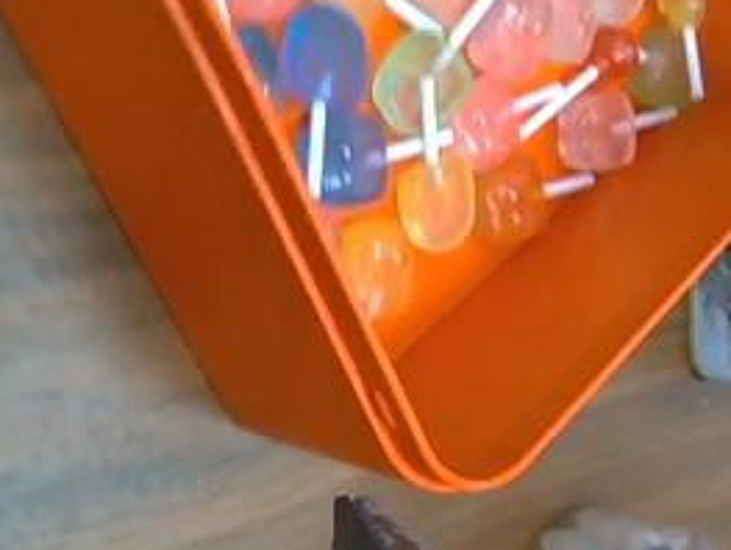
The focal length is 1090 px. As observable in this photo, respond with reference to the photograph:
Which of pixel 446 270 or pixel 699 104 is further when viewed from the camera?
pixel 699 104

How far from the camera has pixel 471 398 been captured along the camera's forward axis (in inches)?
9.08

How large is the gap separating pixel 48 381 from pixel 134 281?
0.088 feet

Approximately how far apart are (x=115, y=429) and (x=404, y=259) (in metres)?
0.079

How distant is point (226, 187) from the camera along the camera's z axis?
174 millimetres

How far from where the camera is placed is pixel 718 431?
1.183ft

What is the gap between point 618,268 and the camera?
0.253m

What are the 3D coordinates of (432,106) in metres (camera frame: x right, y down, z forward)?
(0.014, -0.038, 0.256)

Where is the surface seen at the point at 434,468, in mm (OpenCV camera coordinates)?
(12, 34, 191)

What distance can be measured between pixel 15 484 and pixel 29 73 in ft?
0.257

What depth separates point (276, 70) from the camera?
226mm

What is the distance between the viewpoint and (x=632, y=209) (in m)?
0.274

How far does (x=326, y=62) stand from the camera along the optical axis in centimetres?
23.4

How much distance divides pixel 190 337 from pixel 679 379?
0.180 m

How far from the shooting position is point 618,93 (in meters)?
0.295

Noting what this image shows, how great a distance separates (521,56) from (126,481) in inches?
5.52

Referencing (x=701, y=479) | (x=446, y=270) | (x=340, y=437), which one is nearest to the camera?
(x=340, y=437)

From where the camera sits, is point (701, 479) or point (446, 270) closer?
point (446, 270)

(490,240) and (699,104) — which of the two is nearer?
(490,240)

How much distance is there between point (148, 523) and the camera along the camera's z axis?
0.725 ft

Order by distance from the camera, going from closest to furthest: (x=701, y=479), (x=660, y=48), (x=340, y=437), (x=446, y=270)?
(x=340, y=437) → (x=446, y=270) → (x=660, y=48) → (x=701, y=479)

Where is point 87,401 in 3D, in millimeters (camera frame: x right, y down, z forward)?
(-55, 25, 210)

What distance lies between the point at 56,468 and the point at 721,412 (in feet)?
0.761
